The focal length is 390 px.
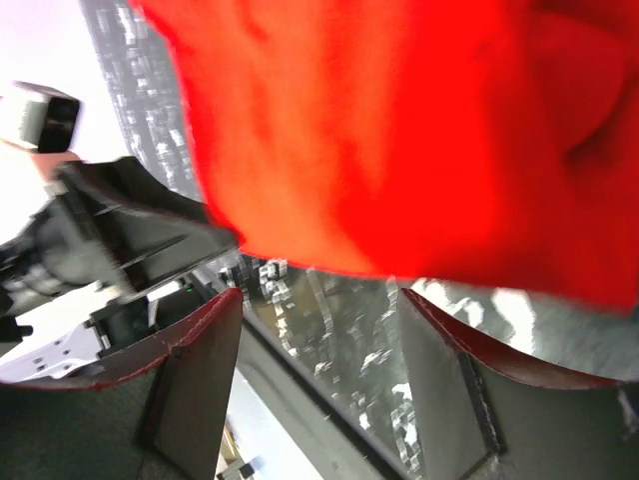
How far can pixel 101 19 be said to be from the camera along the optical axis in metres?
0.51

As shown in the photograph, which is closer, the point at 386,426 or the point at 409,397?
the point at 409,397

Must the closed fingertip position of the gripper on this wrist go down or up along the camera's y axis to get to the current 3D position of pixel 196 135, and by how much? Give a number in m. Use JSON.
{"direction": "up", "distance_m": 0.092}

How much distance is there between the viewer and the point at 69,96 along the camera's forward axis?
278mm

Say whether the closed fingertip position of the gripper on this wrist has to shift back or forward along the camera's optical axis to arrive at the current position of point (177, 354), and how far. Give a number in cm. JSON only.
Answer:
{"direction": "back", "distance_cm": 6.5}

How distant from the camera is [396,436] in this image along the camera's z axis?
0.26m

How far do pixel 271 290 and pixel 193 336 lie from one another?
0.26 meters

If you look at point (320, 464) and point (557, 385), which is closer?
point (557, 385)

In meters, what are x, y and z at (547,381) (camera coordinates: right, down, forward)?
(0.035, 0.021, 0.060)

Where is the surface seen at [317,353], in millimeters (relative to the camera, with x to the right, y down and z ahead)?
(-5, 90, 323)

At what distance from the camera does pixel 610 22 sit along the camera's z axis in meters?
0.09

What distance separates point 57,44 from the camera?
61.6 centimetres

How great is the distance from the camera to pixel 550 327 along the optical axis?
0.455 ft

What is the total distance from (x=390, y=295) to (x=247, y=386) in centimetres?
43.1

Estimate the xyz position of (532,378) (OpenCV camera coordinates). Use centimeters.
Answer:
(3.4, 2.2, 6.4)

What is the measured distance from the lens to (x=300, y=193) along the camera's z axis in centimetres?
18.1

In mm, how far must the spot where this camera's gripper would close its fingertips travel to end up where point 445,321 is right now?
57

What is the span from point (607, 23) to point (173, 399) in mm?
128

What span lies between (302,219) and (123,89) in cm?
50.7

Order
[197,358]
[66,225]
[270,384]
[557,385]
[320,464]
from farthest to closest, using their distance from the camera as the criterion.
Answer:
[270,384]
[320,464]
[66,225]
[197,358]
[557,385]

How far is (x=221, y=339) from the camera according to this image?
0.382 feet

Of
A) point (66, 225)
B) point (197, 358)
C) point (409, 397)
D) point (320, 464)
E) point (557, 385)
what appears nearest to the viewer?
point (557, 385)

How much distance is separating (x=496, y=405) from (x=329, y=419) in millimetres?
319

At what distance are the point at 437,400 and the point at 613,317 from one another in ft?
0.22

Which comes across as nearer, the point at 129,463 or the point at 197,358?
the point at 129,463

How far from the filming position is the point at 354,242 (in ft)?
0.54

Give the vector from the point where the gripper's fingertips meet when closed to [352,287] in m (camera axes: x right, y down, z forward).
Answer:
(0.020, 0.007, 0.090)
